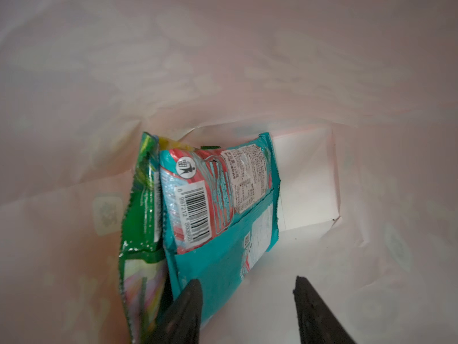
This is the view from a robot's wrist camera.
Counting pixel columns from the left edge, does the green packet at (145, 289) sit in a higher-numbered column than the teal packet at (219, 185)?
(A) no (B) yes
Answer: (A) no
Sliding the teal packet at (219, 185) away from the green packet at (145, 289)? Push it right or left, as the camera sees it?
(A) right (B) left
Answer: (A) right
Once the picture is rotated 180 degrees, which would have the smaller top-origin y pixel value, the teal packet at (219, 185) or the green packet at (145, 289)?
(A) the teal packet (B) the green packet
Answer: (B) the green packet
